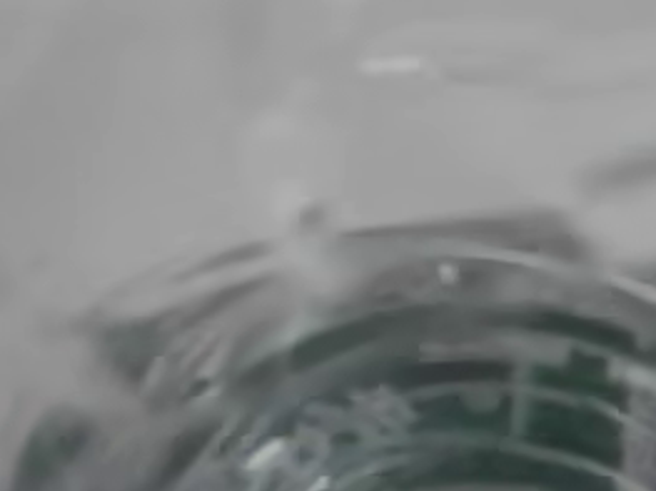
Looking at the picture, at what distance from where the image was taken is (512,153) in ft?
0.924

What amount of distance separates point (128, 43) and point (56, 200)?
6.7 centimetres

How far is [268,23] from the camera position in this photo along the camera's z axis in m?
0.333

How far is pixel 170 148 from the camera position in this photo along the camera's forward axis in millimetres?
290

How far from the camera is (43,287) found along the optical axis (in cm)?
25.2

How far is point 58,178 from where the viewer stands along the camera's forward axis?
0.282 m

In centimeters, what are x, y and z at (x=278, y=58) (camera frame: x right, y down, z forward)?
(-1.3, -4.8, 31.9)

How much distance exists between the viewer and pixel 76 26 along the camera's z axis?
1.094ft

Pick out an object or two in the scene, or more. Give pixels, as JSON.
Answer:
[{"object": "bottle", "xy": [510, 424]}]

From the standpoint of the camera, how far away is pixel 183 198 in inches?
10.82

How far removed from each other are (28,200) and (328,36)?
9.4 cm

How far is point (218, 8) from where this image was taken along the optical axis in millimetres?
339

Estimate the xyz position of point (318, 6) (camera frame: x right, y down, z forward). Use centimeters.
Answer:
(-0.3, -6.6, 33.9)
